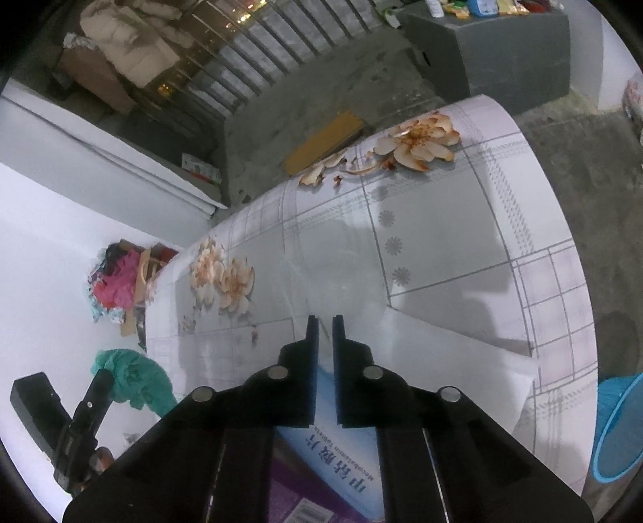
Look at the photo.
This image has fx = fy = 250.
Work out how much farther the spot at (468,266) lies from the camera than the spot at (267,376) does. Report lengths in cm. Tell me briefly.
Approximately 9 cm.
